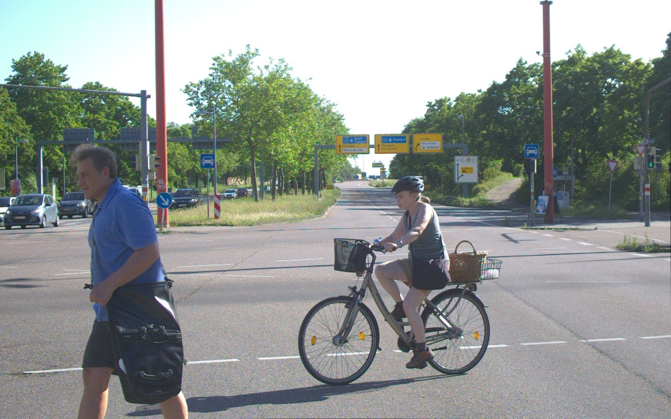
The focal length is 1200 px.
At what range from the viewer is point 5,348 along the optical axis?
1192cm

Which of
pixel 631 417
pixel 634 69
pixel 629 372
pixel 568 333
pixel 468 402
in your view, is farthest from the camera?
pixel 634 69

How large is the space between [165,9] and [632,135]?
37.4 metres

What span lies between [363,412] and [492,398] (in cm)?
119

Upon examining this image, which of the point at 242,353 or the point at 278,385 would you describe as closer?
the point at 278,385

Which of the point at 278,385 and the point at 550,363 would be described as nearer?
the point at 278,385

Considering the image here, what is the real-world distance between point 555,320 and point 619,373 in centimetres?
403

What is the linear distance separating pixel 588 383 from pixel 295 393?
7.96ft

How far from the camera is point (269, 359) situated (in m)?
11.2

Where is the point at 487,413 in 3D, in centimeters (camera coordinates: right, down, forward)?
(108, 146, 842)

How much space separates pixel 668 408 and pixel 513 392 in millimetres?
1231

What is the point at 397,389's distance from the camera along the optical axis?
9.54m

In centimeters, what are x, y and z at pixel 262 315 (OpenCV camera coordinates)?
(-86, 134, 1467)

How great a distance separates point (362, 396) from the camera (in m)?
9.16

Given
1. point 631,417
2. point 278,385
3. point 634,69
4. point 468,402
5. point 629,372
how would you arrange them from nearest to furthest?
point 631,417, point 468,402, point 278,385, point 629,372, point 634,69

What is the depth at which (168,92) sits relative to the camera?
48.0 meters

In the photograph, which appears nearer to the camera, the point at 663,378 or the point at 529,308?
the point at 663,378

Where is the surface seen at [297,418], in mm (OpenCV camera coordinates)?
(-247, 1470, 8319)

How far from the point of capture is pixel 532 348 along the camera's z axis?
471 inches

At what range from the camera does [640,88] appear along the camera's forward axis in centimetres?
7175

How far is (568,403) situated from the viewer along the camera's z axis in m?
8.85

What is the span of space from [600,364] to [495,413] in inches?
108

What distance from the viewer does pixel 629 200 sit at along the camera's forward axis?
74.7m
